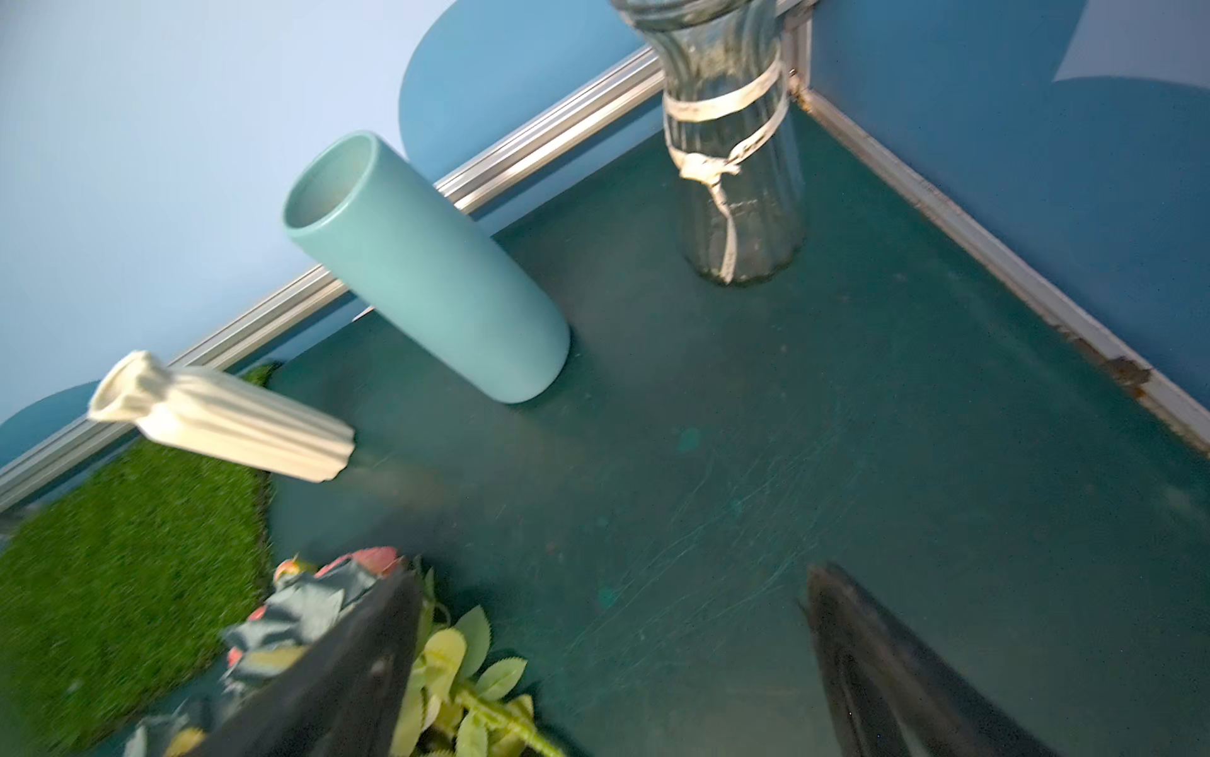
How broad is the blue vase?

roughly 8.4 cm

